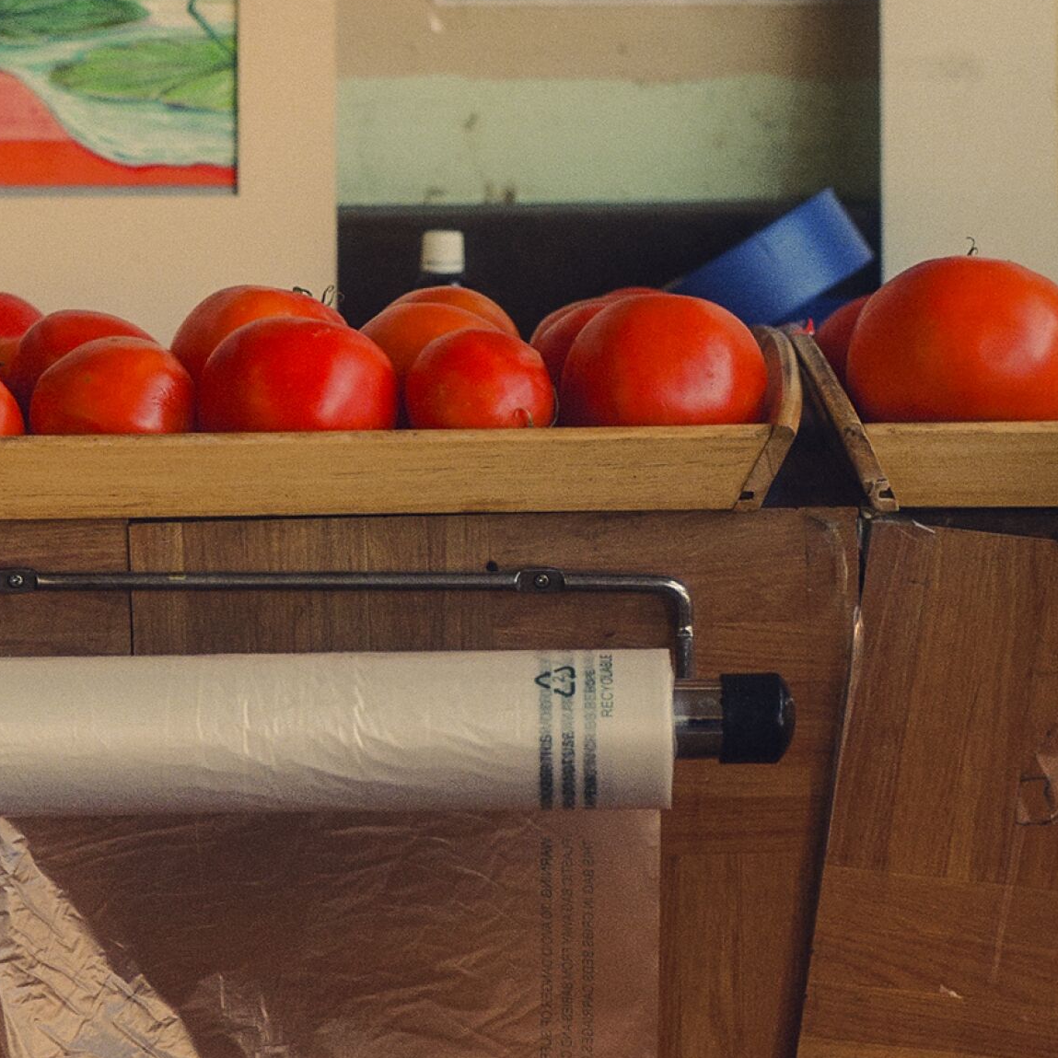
Quick question, how long is the red tomato at (664, 366)?
76 mm
